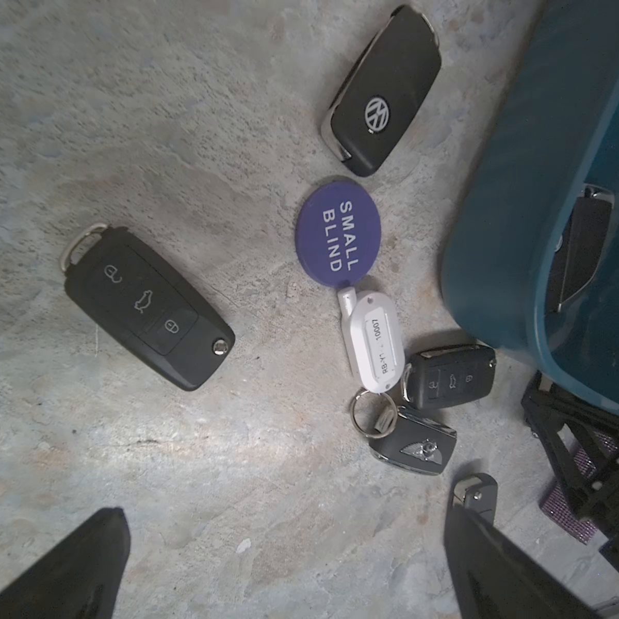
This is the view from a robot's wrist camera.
Required end-effector translation to the purple disc?
[A] right by 2.3 centimeters, up by 5.0 centimeters, forward by 10.5 centimeters
[B] left by 2.3 centimeters, down by 5.0 centimeters, forward by 10.5 centimeters
[C] right by 2.3 centimeters, down by 5.0 centimeters, forward by 10.5 centimeters
[D] left by 2.3 centimeters, up by 5.0 centimeters, forward by 10.5 centimeters
Answer:
A
Required end-effector translation to the black flip fob @ (124, 284)?
[A] right by 5.9 centimeters, up by 4.4 centimeters, forward by 5.4 centimeters
[B] right by 5.9 centimeters, down by 4.4 centimeters, forward by 5.4 centimeters
[C] left by 5.9 centimeters, up by 4.4 centimeters, forward by 5.4 centimeters
[D] left by 5.9 centimeters, down by 4.4 centimeters, forward by 5.4 centimeters
Answer:
C
